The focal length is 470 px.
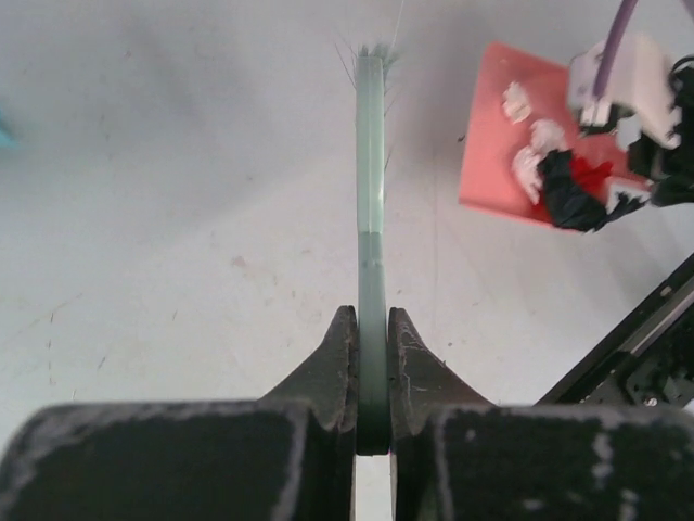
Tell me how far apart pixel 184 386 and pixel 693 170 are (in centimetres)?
39.8

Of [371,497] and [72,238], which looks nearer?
[371,497]

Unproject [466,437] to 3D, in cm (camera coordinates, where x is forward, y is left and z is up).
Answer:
(3.3, -0.9, -1.3)

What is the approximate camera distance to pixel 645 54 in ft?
0.91

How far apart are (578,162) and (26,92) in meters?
0.45

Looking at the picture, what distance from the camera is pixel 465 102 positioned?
45.0cm

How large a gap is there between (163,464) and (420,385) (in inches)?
2.19

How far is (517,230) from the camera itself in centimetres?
44.8

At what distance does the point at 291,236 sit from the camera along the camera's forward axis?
0.40 meters

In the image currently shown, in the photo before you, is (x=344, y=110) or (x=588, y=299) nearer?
(x=344, y=110)

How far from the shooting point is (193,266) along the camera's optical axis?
38.3cm

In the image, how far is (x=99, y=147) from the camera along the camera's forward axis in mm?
378

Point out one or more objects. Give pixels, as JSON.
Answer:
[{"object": "green brush", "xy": [370, 216]}]

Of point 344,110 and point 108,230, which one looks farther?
point 344,110

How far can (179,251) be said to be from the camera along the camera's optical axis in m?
0.38

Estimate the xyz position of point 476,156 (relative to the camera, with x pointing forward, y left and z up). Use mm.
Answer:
(374, -106, 85)

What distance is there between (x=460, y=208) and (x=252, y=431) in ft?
1.39

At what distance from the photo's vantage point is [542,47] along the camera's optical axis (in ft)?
1.56
